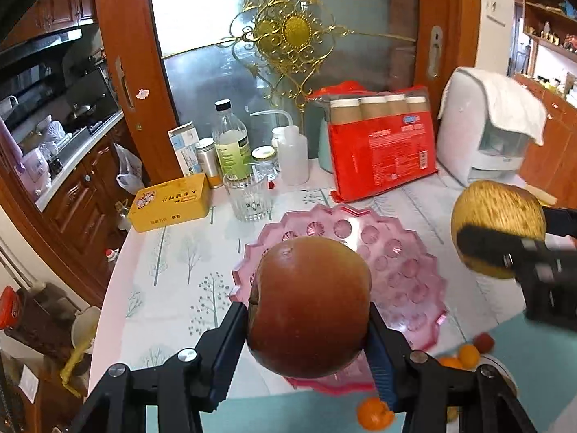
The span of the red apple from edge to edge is 1.9 inches.
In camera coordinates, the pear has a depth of 3.8 inches.
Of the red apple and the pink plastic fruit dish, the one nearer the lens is the red apple.
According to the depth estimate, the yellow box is 18.2 inches from the camera.
